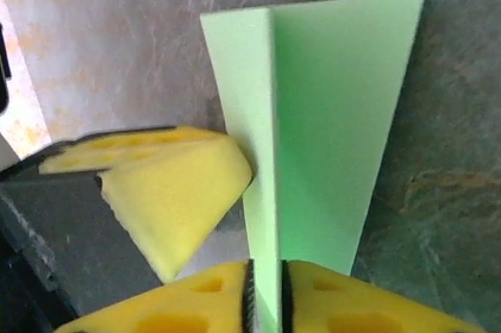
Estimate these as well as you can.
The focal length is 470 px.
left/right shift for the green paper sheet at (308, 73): 0.3 inches right.
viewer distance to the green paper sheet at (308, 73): 3.9 inches.
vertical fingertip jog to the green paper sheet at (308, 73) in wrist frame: 1.4 inches up.
